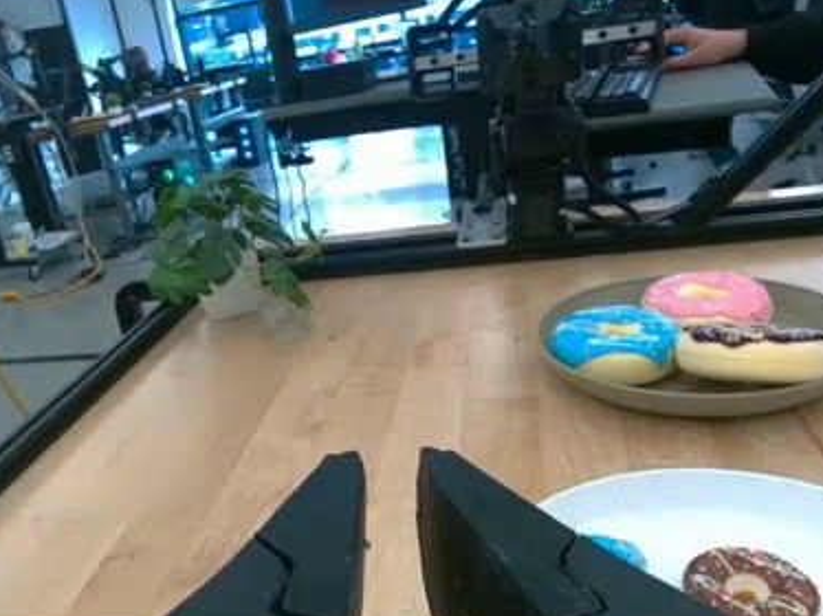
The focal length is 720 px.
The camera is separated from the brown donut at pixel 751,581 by 0.272 meters.
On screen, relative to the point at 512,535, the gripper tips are higher.
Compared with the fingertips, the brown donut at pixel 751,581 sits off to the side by 0.157 meters right.
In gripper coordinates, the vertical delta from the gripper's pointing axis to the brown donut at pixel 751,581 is 0.123 meters down.
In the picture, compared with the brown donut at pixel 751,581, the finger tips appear higher.
